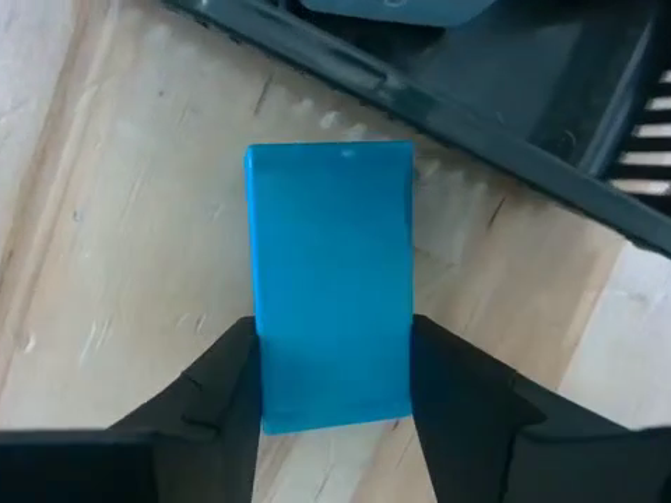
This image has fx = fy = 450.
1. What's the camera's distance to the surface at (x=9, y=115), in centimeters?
roughly 8.3 cm
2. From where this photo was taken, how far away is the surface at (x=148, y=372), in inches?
roughly 3.9 in
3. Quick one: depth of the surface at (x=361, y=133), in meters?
roughly 0.099 m
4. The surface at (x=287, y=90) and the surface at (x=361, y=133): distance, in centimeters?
roughly 1.8 cm
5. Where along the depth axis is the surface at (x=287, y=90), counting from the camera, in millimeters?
roughly 94 mm
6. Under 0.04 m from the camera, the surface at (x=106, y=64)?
no
